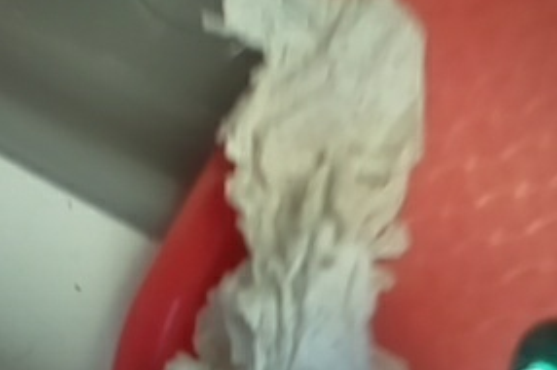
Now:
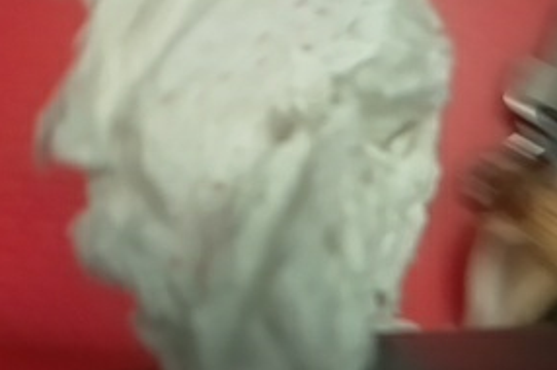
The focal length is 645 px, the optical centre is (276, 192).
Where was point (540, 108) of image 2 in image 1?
out of view
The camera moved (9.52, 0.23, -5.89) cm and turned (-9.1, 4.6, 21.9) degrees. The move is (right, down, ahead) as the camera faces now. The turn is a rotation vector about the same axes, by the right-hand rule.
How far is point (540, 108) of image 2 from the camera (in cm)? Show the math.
Same point in image 1: out of view, so can't triangulate
Depth by eye ≈ 20.0 cm
